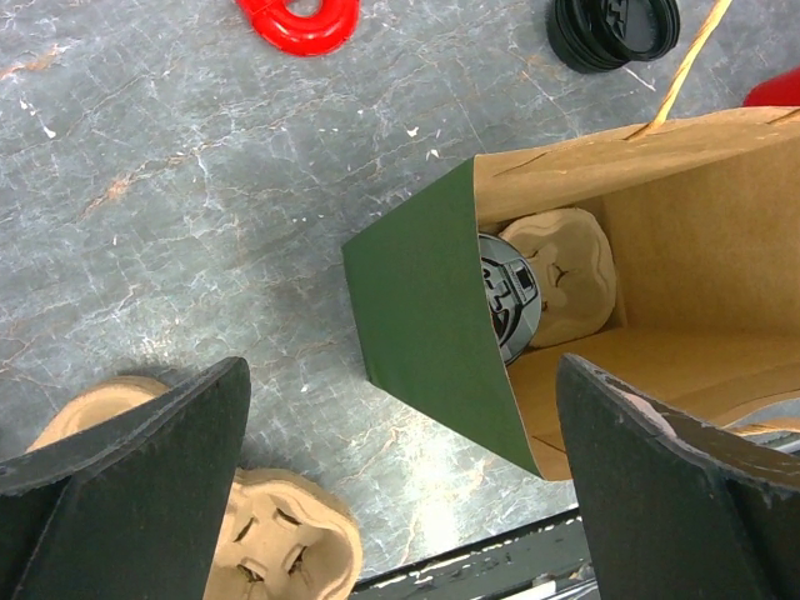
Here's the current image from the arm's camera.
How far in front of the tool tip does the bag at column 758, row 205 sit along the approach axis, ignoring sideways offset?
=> About 0.155 m
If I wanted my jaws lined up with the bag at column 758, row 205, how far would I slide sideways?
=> 0.204 m right
